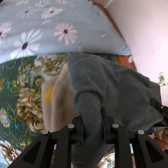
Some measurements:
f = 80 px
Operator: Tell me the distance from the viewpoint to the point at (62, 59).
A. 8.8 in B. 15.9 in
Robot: B
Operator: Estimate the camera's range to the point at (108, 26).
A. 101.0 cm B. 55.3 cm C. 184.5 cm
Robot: B
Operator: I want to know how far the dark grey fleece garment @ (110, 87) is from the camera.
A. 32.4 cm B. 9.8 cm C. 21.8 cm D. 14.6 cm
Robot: D
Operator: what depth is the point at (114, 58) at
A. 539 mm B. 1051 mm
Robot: A
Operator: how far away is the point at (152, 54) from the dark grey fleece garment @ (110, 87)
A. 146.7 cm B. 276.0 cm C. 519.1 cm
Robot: A
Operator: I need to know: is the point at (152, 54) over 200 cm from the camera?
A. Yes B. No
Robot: B
